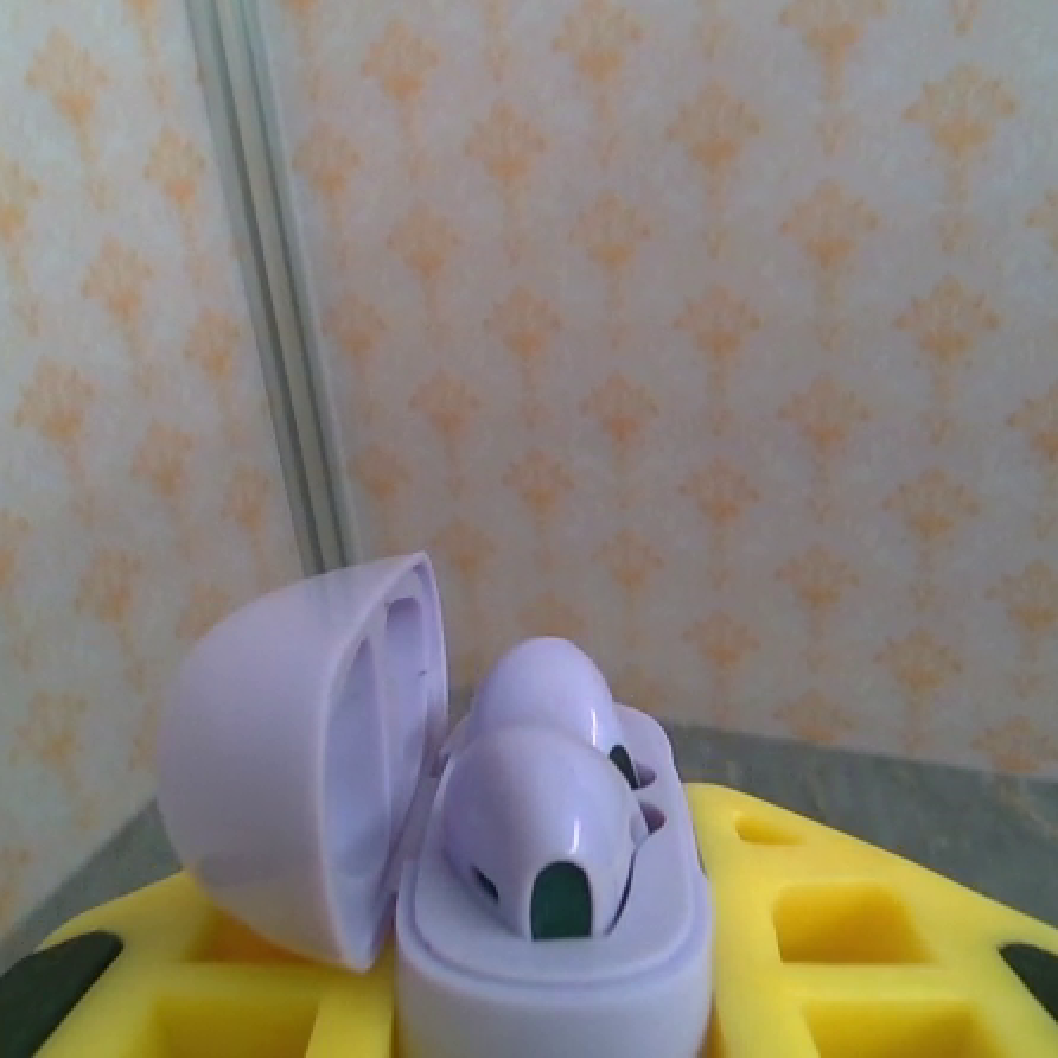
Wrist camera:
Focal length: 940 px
true width of the lilac earbud at [542, 814]: 1.4 centimetres
spatial distance the lid at [304, 708] to the lilac earbud at [542, 814]: 1.6 centimetres
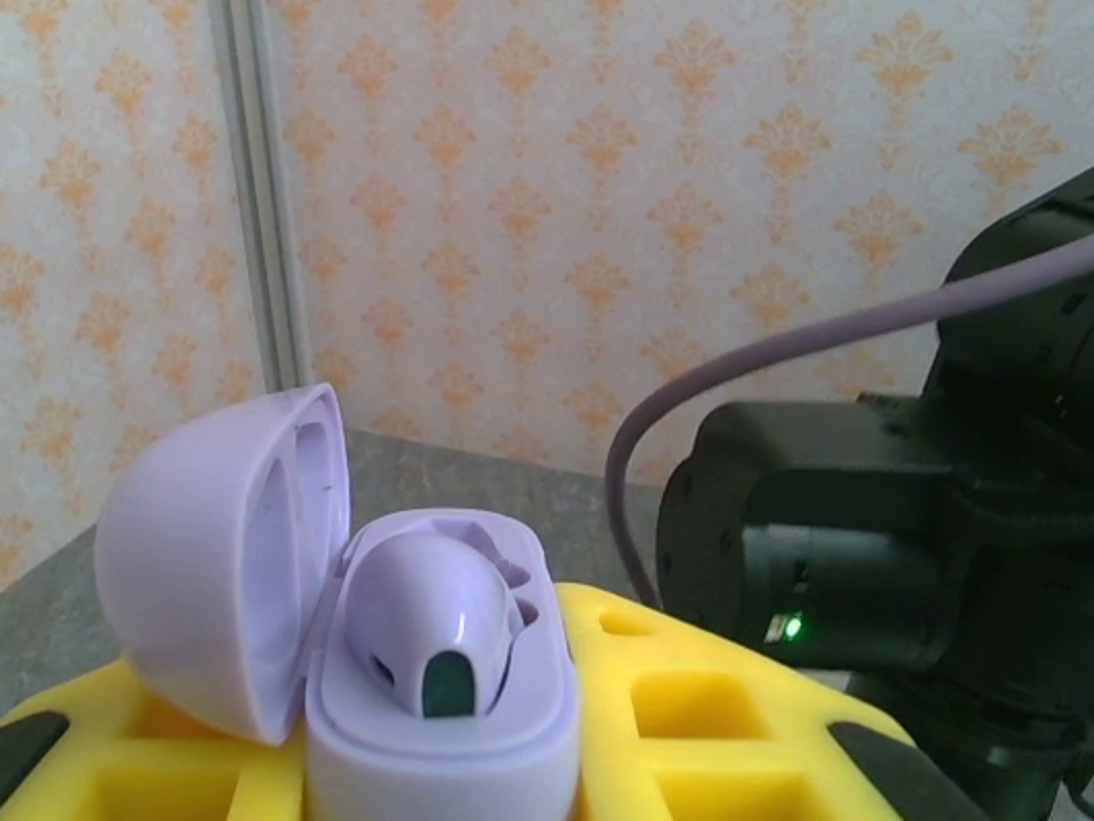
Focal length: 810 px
spatial distance the lid at [222, 528] to the lilac earbud at [436, 620]: 1.6 centimetres
